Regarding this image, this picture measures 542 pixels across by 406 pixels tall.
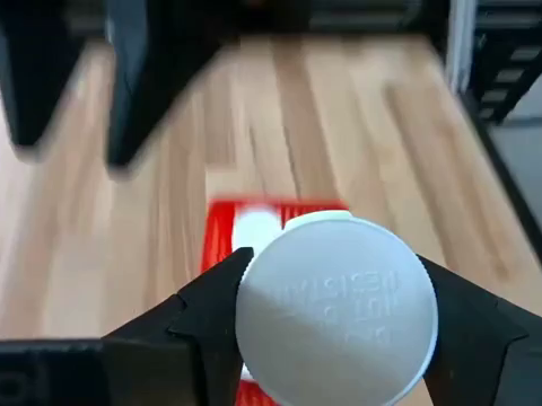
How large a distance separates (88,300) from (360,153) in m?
0.296

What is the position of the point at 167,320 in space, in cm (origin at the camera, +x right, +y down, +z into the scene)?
(-1.8, 2.1, 6.5)

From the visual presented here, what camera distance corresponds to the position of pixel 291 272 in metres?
0.079

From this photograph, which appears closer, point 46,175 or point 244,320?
point 244,320

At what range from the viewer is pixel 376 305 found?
77mm

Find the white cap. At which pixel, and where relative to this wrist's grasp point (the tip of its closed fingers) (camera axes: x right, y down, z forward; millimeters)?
[339, 307], offset (-3, 2, -31)

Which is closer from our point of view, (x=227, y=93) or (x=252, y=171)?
(x=252, y=171)

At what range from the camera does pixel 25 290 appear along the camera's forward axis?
1.027 feet

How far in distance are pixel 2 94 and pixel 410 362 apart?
0.203 m

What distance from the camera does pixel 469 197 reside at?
1.220 feet

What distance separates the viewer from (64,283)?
1.039 ft

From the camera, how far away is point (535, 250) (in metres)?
0.342

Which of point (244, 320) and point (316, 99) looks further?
point (316, 99)

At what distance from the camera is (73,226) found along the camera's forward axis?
0.344m

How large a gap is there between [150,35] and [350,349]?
0.428ft

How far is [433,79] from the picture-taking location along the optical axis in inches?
18.33

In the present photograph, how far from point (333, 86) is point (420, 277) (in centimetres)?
40.9

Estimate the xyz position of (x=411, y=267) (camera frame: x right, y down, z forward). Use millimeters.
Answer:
(31, 14, 78)
